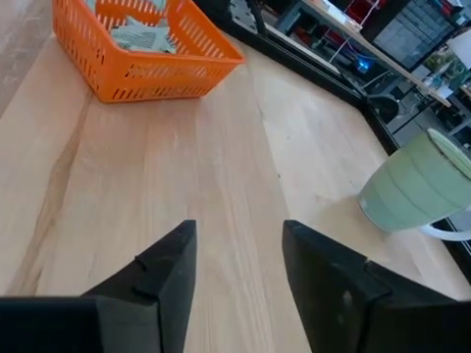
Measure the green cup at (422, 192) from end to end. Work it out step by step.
Physical size ≈ 12.1 cm
Endpoints: (388, 158), (469, 239)
Size in the image = √((469 - 388)² + (239 - 158)²) = 115 px
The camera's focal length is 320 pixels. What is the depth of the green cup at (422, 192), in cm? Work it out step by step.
Depth = focal length · physical size / size in the image = 320 · 12.1 / 115 = 33.7 cm
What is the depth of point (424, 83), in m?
2.405
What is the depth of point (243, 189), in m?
0.278
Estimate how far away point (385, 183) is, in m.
0.344
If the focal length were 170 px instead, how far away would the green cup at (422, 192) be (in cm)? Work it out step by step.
Depth = focal length · physical size / size in the image = 170 · 12.1 / 115 = 17.9 cm
